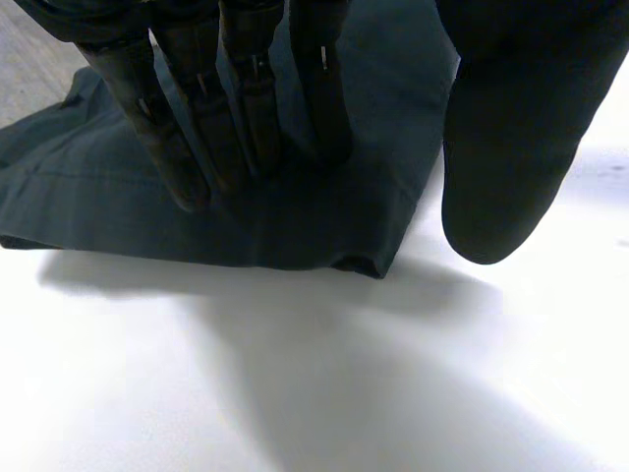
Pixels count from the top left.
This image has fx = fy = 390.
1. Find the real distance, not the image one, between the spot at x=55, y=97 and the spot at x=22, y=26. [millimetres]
It comes to 105 mm.
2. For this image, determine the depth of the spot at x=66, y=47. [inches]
Depth: 24.8 in.
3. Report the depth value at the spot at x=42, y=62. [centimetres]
I'd estimate 61.4 cm.
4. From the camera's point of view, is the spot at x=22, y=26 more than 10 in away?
yep
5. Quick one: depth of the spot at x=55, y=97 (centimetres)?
Close to 63.7 cm.
